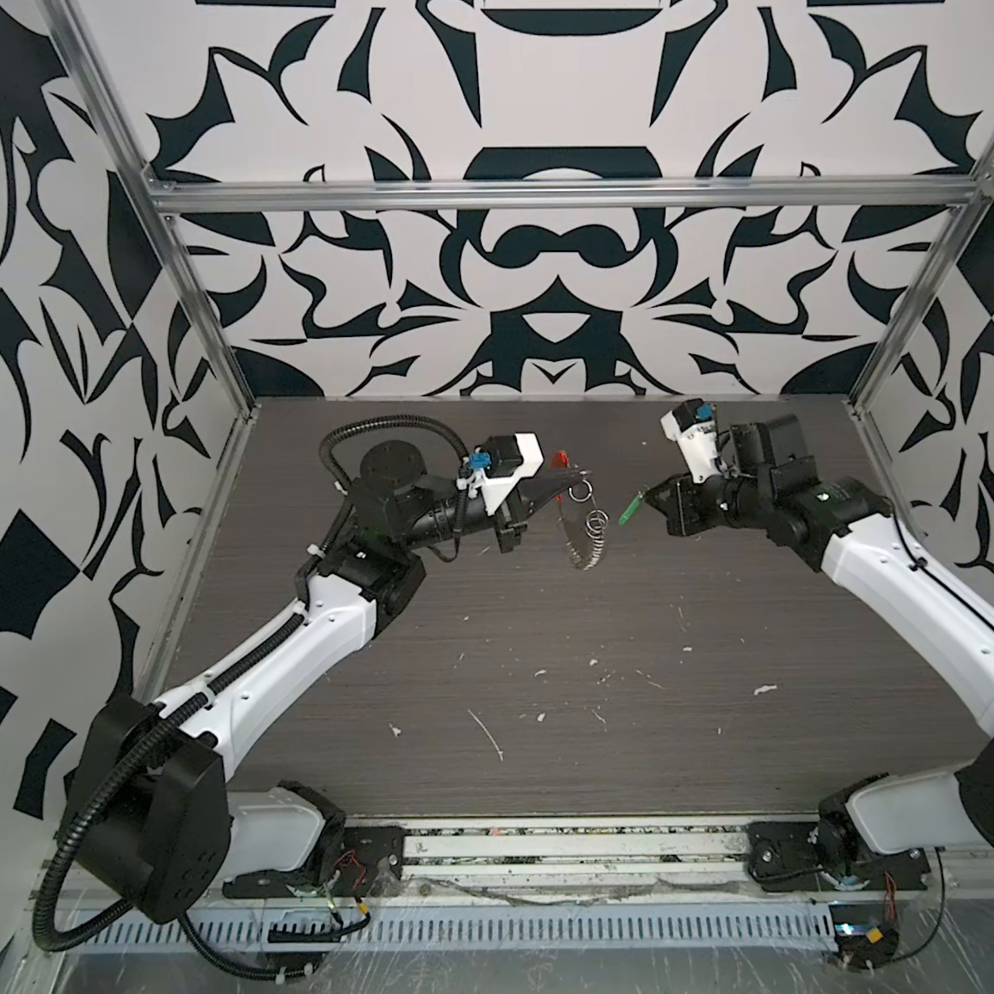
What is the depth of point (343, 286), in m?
1.103
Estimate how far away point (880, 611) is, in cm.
54.3
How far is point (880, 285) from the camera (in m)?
1.113
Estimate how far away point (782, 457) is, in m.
0.626
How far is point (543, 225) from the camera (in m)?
1.025
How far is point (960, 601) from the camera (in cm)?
48.9
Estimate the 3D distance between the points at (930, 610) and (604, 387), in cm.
84.0
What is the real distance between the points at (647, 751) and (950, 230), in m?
0.896
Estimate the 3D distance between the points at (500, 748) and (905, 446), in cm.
88.3
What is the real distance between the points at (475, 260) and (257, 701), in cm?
79.2
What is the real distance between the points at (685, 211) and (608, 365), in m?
0.316
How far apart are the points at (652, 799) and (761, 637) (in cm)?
28.2
